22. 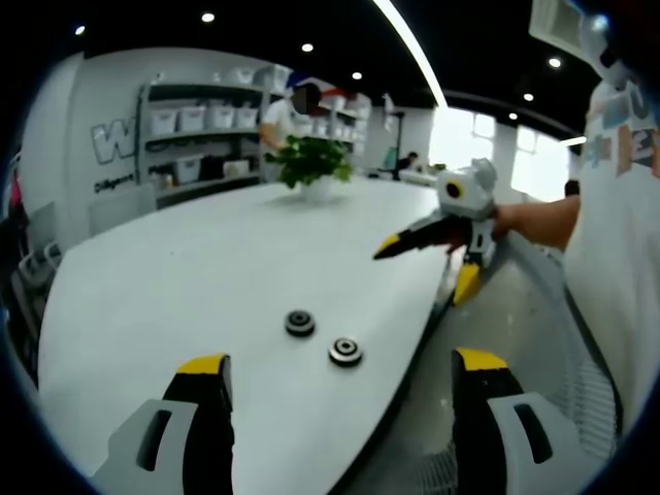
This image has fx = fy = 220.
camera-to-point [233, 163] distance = 2.21 m
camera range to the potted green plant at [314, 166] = 0.84 m
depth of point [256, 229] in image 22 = 0.63 m
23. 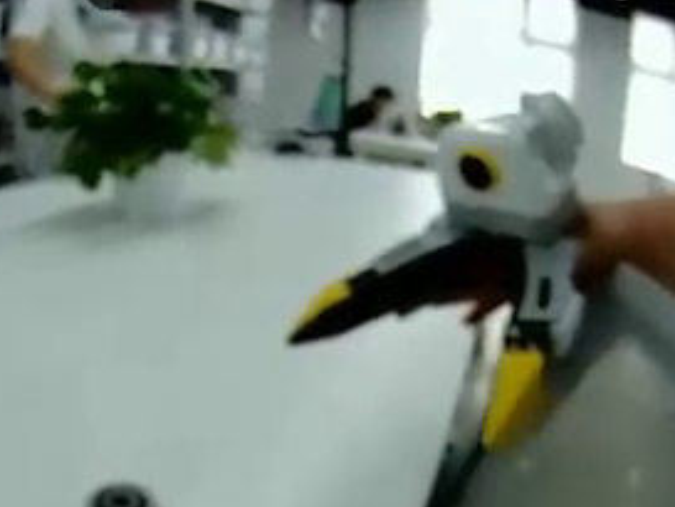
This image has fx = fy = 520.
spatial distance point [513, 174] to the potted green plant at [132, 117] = 0.72 m
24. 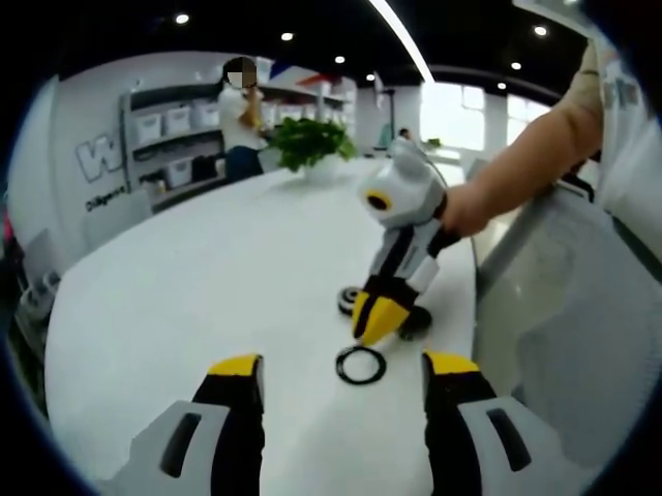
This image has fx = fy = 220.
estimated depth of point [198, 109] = 1.44 m
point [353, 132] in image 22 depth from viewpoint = 3.80 m
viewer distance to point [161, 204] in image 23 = 0.90 m
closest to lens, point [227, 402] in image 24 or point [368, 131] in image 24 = Point [227, 402] in image 24
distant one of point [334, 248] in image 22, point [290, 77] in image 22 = Point [290, 77] in image 22
